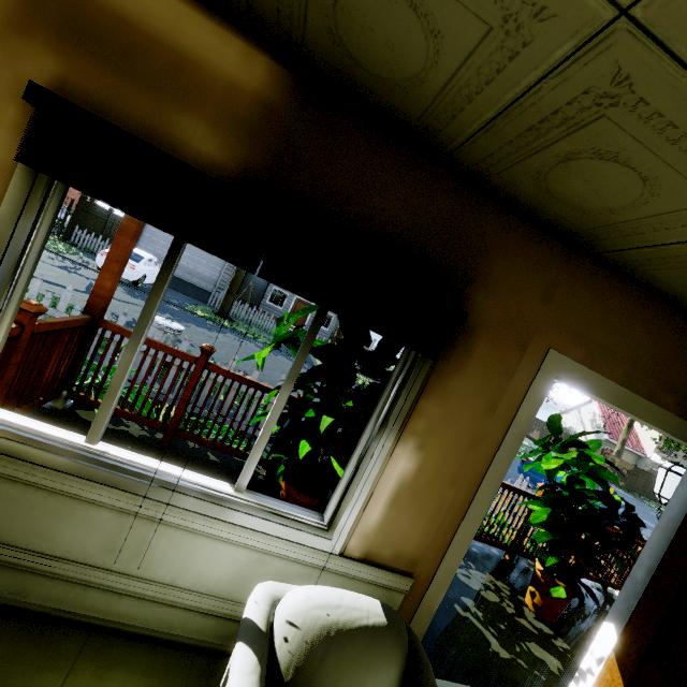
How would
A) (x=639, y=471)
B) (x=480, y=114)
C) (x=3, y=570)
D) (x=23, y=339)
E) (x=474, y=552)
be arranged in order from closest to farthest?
1. (x=480, y=114)
2. (x=3, y=570)
3. (x=23, y=339)
4. (x=474, y=552)
5. (x=639, y=471)

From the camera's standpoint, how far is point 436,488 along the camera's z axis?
1956 mm

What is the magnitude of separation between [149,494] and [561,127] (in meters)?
2.30

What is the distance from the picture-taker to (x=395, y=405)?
184 centimetres

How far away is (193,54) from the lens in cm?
145

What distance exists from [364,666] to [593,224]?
2.11m

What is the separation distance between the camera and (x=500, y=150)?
57.1 inches

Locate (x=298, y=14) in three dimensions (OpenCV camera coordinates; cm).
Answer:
(-16, -119, 125)

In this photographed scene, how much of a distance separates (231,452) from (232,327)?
13.4 metres

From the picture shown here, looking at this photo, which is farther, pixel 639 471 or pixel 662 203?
pixel 639 471

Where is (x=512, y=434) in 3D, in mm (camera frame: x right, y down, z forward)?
(977, 524, 1984)

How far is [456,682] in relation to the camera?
2.32 metres

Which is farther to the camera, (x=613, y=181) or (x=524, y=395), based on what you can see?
(x=524, y=395)

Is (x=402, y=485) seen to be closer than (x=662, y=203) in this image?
No

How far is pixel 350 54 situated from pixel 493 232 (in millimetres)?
1042

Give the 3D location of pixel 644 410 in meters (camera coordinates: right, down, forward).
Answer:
(1.87, 0.42, 2.14)

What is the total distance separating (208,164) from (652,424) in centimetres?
292

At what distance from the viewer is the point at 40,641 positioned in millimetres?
1535

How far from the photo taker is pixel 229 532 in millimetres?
1749

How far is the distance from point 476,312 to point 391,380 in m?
0.58

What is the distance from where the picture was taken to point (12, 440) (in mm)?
1520

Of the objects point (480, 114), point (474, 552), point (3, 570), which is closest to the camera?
point (480, 114)

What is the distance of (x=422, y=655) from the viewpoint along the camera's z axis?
143 centimetres
